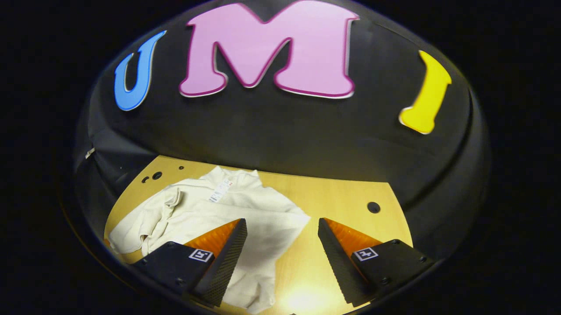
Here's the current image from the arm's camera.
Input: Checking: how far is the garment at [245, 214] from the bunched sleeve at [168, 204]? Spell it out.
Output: twenty-four centimetres
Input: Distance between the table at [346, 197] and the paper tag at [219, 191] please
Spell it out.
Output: forty-two centimetres
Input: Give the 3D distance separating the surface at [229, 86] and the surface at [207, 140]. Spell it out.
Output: twenty centimetres
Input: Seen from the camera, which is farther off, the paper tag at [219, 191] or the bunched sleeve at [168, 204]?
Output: the paper tag
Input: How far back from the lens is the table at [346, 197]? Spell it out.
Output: forty-two centimetres
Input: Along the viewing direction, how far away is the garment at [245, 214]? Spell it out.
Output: thirty-four centimetres
